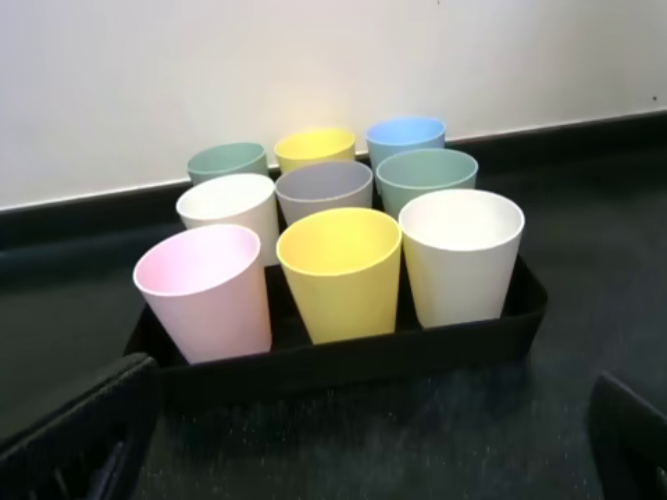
**Right or left: which way to slide the gripper toward the black tray at column 334, row 364? Tell me briefly.**
Pretty sure it's left.

**Question for the scene: gripper goes 0.28 m ahead in its facing direction — is the black tray at column 334, row 364 still beyond it?**
No

